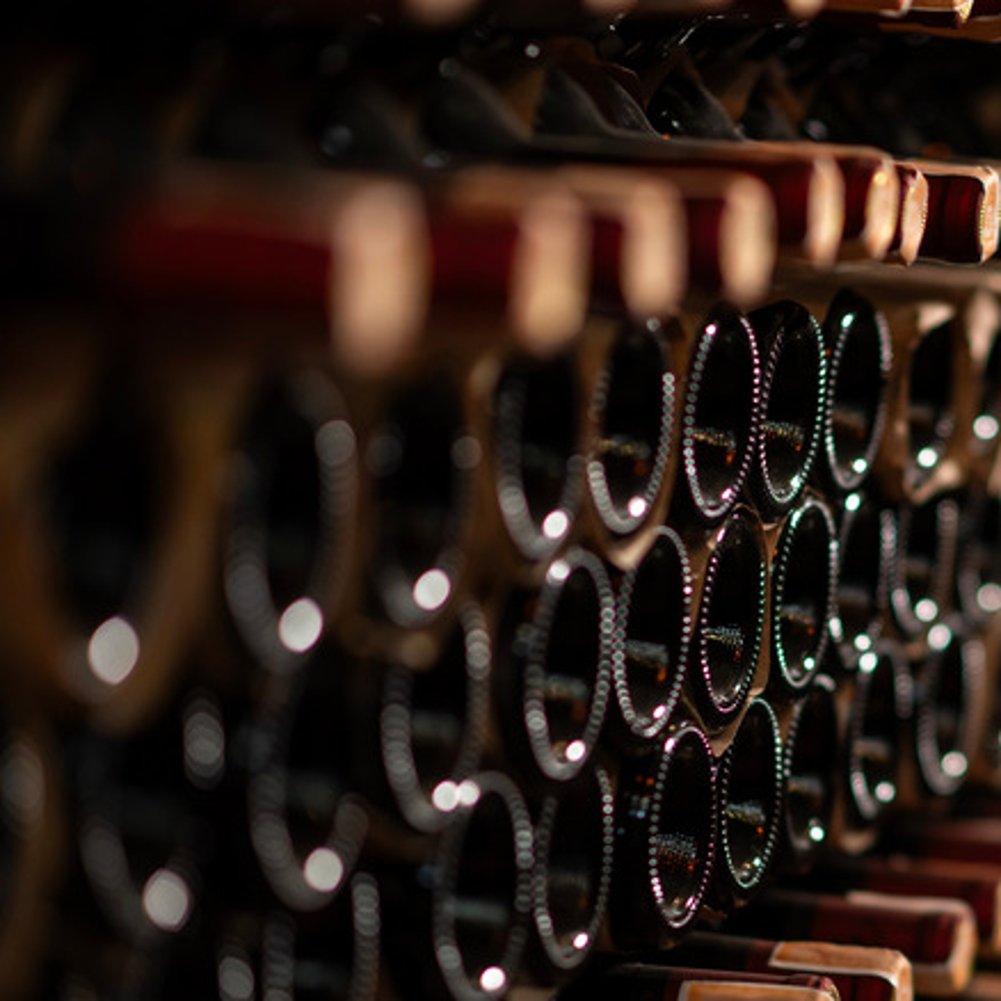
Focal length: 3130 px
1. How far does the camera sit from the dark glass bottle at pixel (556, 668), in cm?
around 97.8 centimetres
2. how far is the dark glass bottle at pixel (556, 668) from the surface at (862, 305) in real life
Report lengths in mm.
around 243 millimetres
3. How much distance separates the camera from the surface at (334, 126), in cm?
around 87.8 centimetres
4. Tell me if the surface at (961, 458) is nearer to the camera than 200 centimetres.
yes
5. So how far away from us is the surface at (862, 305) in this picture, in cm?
around 116.4 centimetres
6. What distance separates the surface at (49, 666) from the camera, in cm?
around 73.5 centimetres
